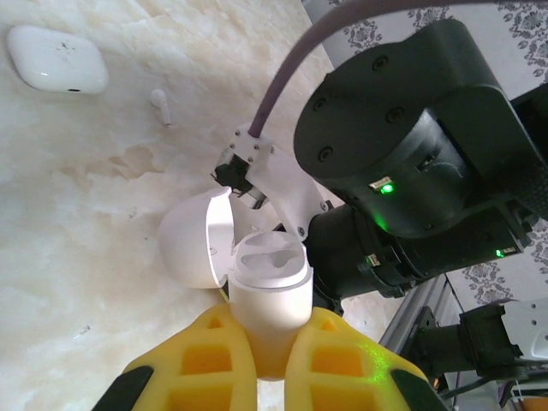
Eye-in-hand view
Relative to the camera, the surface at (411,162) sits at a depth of 4in.
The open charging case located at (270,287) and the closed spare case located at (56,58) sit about 9in from each other.
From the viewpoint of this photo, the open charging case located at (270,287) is 3in away.
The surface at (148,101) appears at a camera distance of 12in.
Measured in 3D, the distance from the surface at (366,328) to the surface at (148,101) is 14in.
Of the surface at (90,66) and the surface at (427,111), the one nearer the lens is the surface at (427,111).
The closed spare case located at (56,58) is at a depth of 9in.
